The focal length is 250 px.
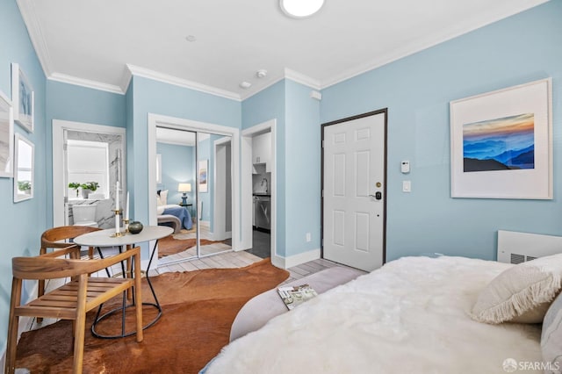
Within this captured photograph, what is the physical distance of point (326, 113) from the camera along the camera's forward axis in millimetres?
3654

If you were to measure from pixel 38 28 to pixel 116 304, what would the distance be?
273 cm

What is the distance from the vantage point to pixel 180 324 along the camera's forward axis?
2.01 meters

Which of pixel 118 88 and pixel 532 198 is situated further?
pixel 118 88

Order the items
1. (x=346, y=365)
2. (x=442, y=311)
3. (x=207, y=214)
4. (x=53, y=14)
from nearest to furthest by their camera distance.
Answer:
1. (x=346, y=365)
2. (x=442, y=311)
3. (x=53, y=14)
4. (x=207, y=214)

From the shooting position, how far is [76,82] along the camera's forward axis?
344cm

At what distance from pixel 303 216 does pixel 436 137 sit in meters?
1.90

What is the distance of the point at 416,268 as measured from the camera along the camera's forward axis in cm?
154

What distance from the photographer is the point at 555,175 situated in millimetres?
1913

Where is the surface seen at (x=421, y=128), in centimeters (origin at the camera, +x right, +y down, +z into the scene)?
(152, -63, 267)

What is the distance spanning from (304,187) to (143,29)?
2.59 m

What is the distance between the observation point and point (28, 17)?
216cm

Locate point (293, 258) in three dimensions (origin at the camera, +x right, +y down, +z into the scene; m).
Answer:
(0.18, 1.00, 3.44)

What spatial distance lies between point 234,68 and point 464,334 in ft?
11.1

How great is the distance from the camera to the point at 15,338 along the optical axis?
1.37 meters

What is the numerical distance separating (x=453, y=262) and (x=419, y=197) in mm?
1198

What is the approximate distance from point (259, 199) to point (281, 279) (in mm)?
3165

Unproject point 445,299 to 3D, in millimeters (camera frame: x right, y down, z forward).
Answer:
(738, 506, 1104)

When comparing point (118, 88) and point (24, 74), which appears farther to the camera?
point (118, 88)

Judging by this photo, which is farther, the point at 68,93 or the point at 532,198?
the point at 68,93

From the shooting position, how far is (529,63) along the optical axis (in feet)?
6.66

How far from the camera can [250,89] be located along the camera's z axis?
12.7 ft

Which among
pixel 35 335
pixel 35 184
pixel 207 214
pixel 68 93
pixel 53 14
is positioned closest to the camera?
pixel 35 335
